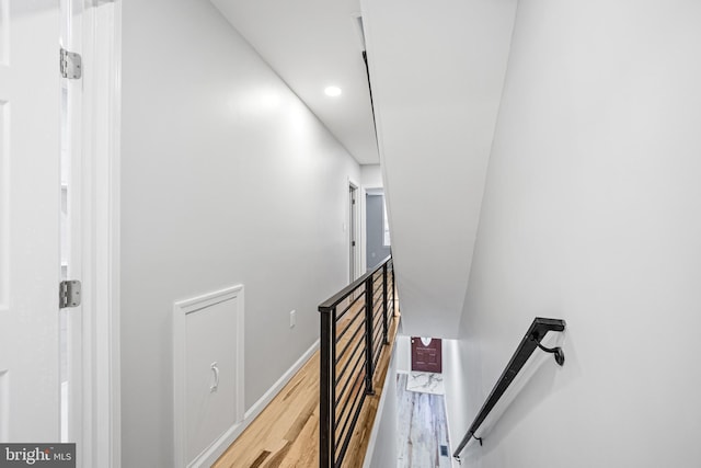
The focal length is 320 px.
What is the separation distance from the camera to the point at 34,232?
998 mm

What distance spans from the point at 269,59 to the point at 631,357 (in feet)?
8.39

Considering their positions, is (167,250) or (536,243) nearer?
(536,243)

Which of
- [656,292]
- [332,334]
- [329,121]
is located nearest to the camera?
[656,292]

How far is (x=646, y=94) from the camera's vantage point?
47 cm

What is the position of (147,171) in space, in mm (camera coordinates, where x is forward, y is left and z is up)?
(1370, 873, 268)

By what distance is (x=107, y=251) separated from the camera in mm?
1187

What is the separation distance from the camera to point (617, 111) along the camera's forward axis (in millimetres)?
549

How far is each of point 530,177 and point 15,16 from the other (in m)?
1.66

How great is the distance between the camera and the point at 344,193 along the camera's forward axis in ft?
15.4

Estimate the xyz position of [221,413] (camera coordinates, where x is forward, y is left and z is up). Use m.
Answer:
(1.83, 0.74, -1.03)

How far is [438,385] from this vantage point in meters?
6.44

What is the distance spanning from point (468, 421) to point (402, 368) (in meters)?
4.35

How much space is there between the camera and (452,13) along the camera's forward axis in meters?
1.29

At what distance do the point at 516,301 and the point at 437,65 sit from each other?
1.10 metres

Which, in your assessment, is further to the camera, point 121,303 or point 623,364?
point 121,303

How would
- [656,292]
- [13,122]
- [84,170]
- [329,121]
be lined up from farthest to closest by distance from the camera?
[329,121] > [84,170] > [13,122] > [656,292]

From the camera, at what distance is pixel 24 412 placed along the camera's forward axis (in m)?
0.99

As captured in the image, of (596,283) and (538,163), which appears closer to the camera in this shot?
(596,283)

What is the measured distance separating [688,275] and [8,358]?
158 cm

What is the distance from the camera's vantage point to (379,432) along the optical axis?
2.39 m

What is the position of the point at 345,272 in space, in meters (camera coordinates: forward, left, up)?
(4.77, 0.07, -0.57)

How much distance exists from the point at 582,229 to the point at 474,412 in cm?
227
